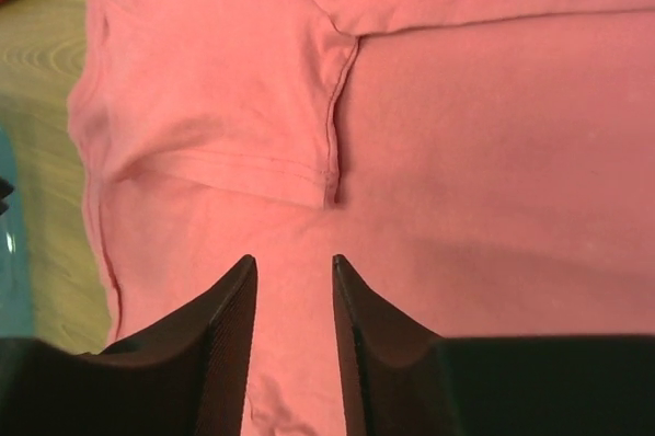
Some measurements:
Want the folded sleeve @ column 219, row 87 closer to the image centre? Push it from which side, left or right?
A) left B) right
A
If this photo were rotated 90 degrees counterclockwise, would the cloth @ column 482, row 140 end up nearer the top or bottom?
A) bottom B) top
B
